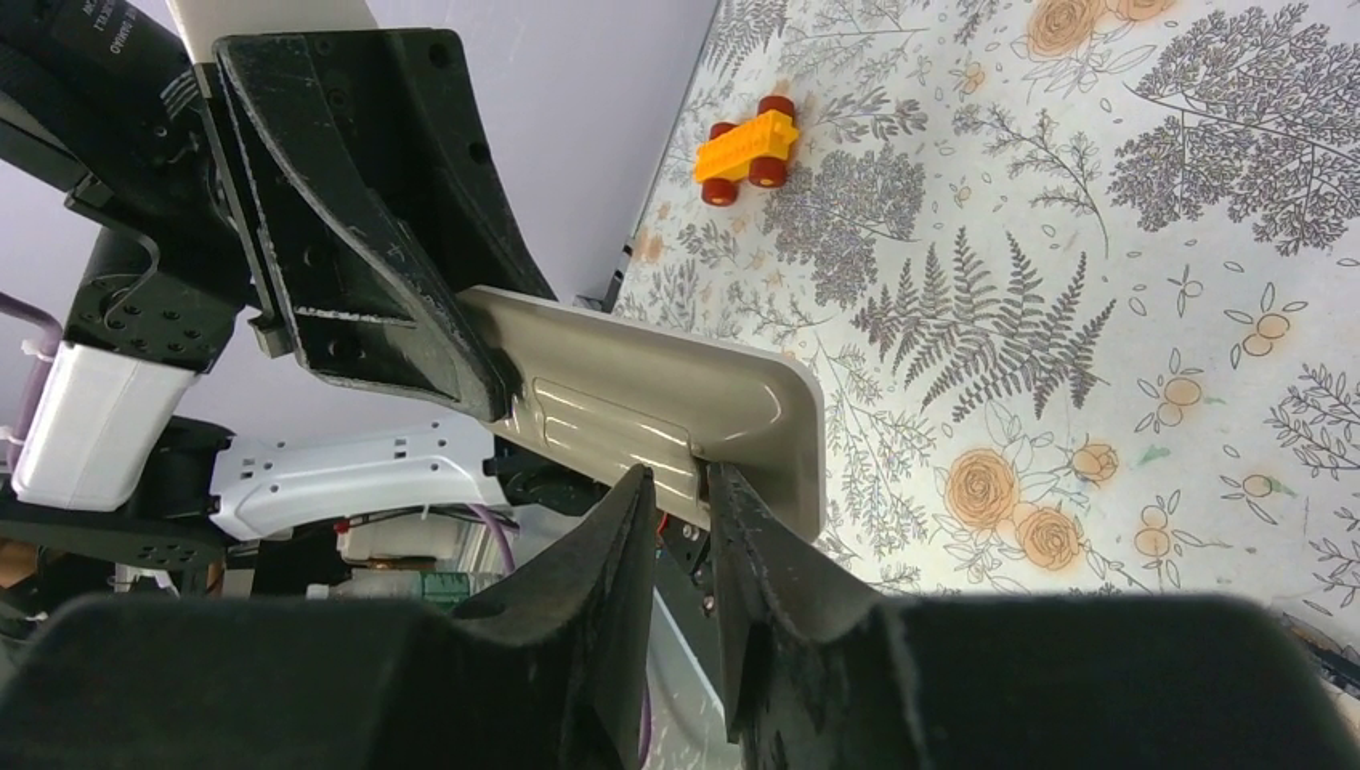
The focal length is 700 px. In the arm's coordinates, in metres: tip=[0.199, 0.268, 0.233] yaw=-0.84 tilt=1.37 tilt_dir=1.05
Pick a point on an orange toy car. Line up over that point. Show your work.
Orange toy car: pixel (746, 153)
Going straight down, the gripper lands at: (1183, 536)
Gap right in the image ≈ -0.216 m
Gap up in the image ≈ 0.298 m
Image right, in the arm's axes = (cos(yaw), sin(yaw)) = (cos(-0.84), sin(-0.84)) = (0.667, -0.745)
Image up, in the arm's axes = (-sin(yaw), cos(yaw)) = (0.745, 0.667)
Move = gap right × image right + gap up × image up = -0.216 × (0.667, -0.745) + 0.298 × (0.745, 0.667) = (0.078, 0.360) m
New position = tip + move = (0.199, 0.268) + (0.078, 0.360) = (0.277, 0.628) m
Distance to move = √(0.078² + 0.360²) = 0.368 m
Lined up to begin with (within 0.02 m)? 0.368 ≥ 0.02, so no
